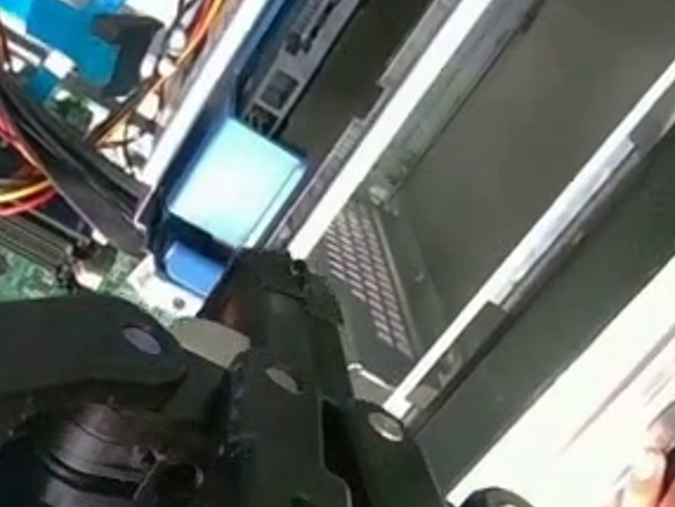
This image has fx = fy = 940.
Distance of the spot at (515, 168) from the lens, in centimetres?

29.2

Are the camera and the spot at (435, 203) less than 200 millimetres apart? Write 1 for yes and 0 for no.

0

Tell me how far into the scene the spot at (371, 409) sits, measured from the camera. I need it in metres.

0.130

